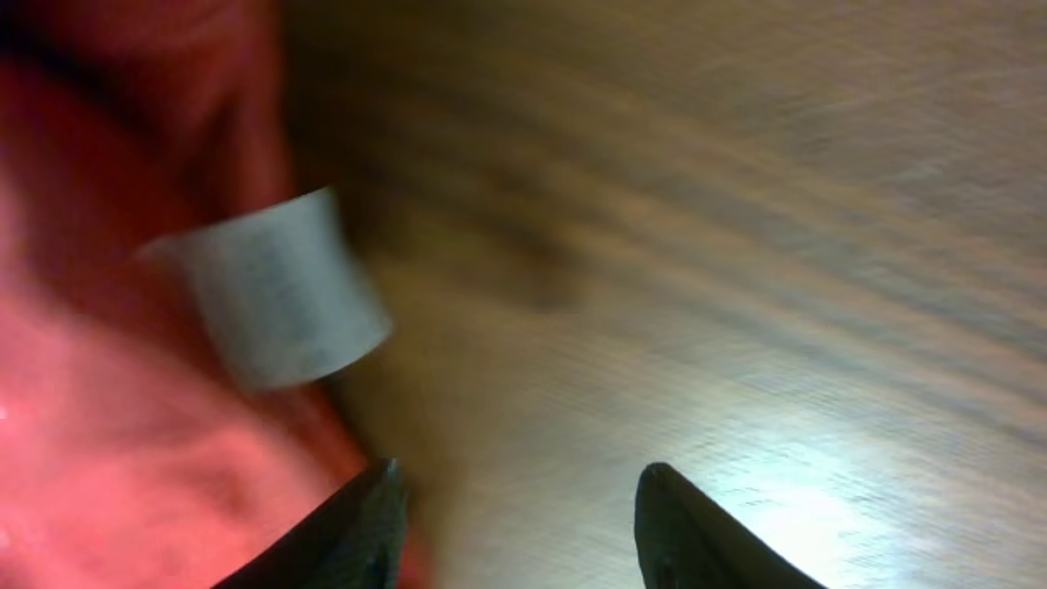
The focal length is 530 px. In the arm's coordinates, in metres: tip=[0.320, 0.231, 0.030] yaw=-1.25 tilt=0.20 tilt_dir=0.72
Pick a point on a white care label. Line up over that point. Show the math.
White care label: at (296, 319)
Going straight down, the gripper lands at: (532, 391)
Offset right in the image: about -0.057 m
Offset up in the image: about 0.020 m
Image right, in the arm's axes = (cos(yaw), sin(yaw)) = (cos(-1.25), sin(-1.25)) = (0.315, -0.949)
Image up, in the arm's axes = (-sin(yaw), cos(yaw)) = (0.949, 0.315)
Move = offset right * image right + offset up * image up = -0.057 * (0.315, -0.949) + 0.020 * (0.949, 0.315) = (0.001, 0.060) m
Target = tip + move = (0.320, 0.231) + (0.001, 0.060) = (0.321, 0.291) m
Length of the move = sqrt(0.001^2 + 0.060^2) = 0.060 m
Lined up to begin with (within 0.02 m)? 0.060 >= 0.02, so no
